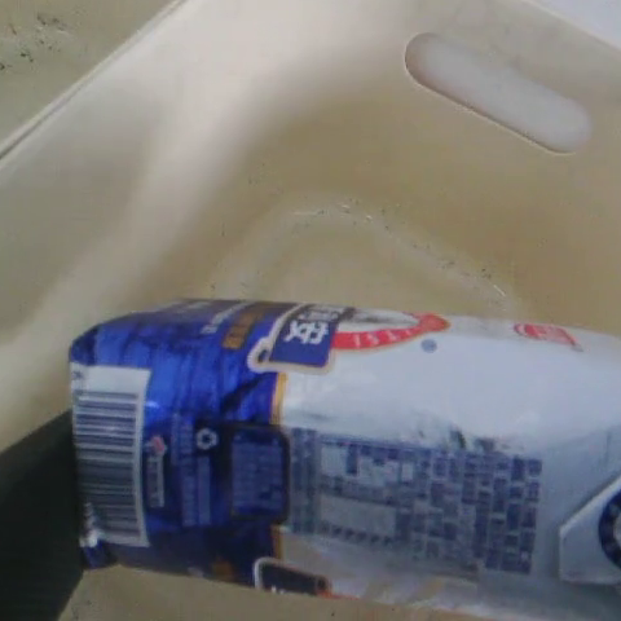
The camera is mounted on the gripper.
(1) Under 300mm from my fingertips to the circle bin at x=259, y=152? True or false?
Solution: true
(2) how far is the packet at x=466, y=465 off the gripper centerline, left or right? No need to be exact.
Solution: right: 12mm
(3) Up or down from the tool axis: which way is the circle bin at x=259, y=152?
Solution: up
